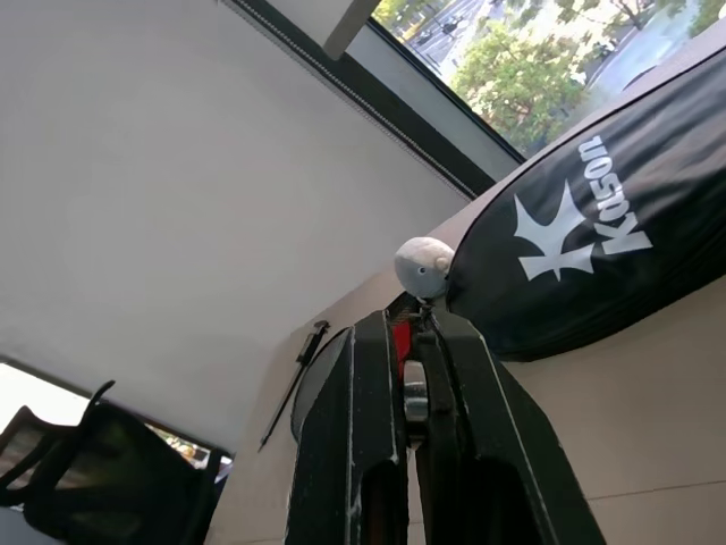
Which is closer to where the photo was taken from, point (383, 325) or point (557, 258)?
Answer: point (383, 325)
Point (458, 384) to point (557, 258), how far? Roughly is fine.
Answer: 0.25m
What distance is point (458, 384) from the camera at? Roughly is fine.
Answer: 0.07m
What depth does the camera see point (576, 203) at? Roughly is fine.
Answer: 0.29m
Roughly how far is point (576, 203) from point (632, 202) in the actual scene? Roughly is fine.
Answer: 0.04m
